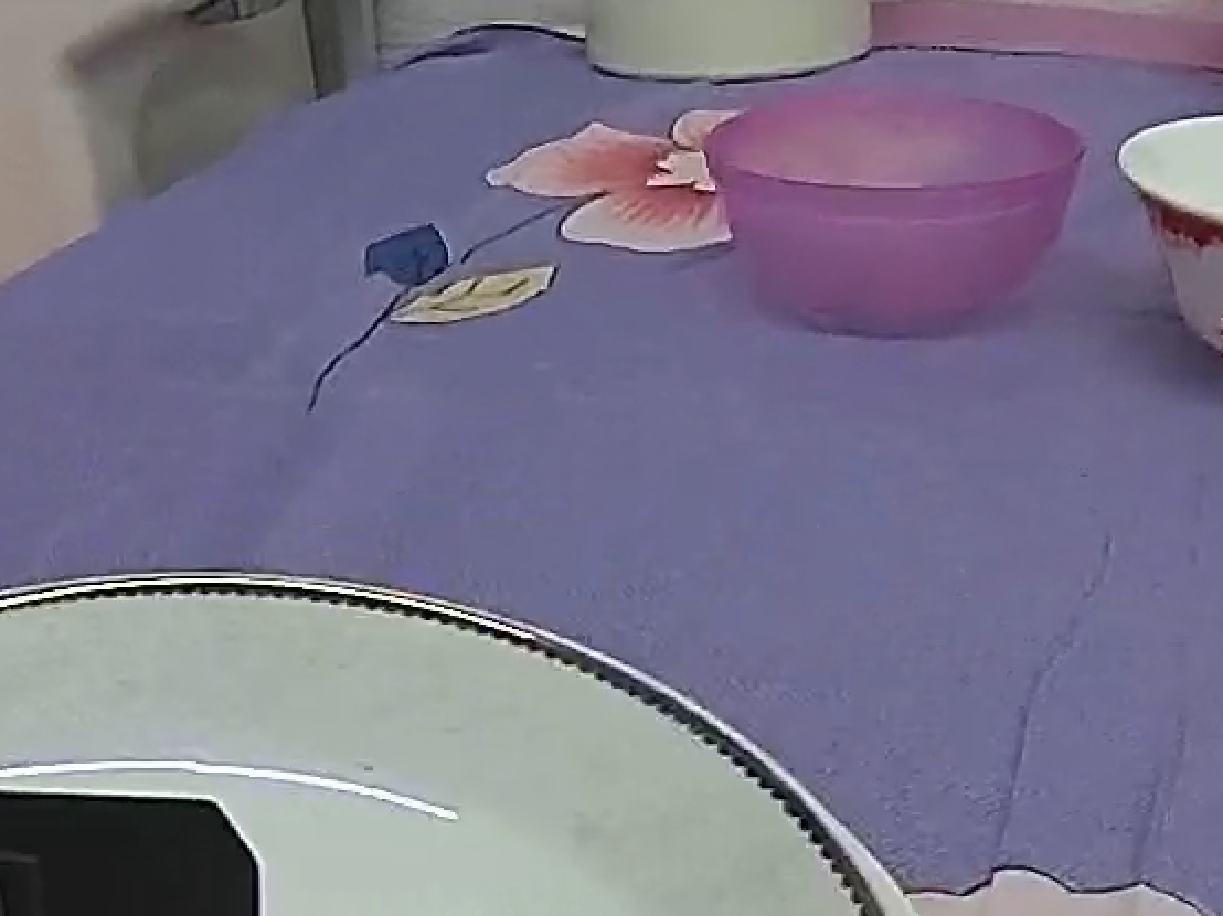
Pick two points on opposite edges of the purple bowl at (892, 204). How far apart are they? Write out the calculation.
Physical span ≈ 8.6 cm
Edges: (722, 210), (1067, 210)
Span in pixels = 1067 − 722 = 345 px
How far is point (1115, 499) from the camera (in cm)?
32.5
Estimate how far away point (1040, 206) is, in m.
0.381
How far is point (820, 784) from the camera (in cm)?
25.6
